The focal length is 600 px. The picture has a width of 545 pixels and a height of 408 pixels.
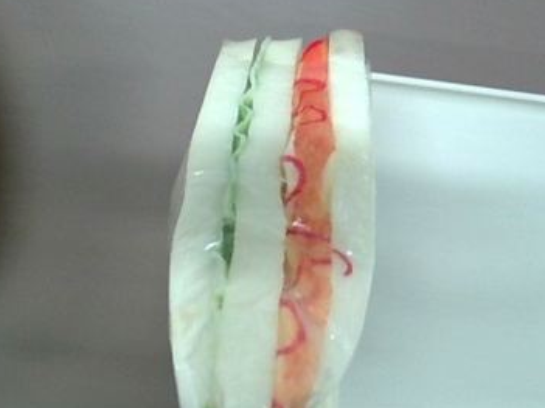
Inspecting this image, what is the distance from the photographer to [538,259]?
0.311 meters

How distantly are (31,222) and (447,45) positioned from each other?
22.8 centimetres

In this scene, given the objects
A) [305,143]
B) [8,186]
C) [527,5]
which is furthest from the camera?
[8,186]

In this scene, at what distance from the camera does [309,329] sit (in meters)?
0.129

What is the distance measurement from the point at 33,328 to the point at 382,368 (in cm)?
18.9

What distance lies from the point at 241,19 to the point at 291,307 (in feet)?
0.648

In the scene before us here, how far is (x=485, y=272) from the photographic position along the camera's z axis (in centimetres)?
31.4

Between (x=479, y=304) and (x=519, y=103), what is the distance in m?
0.108

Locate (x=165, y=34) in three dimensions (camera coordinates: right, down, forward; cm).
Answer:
(-5.1, -8.2, 29.5)

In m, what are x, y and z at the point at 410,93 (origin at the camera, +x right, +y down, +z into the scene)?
(0.069, -0.055, 0.296)

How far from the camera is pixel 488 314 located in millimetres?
318

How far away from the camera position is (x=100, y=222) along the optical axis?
12.37 inches

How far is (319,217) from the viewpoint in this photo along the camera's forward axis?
0.142 meters

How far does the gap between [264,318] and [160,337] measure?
0.214m

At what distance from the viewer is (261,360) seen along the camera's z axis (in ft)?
0.408

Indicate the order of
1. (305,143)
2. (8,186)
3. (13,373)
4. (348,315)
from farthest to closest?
(13,373) > (8,186) > (305,143) > (348,315)

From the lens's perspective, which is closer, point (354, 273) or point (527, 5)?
point (354, 273)

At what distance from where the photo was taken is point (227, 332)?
12.7 cm

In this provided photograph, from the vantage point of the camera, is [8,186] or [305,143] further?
[8,186]

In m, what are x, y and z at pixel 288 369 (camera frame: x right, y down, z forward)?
(0.003, 0.035, 0.125)

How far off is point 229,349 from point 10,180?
0.225m

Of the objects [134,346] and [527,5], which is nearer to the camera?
[527,5]

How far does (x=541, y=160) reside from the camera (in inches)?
11.83
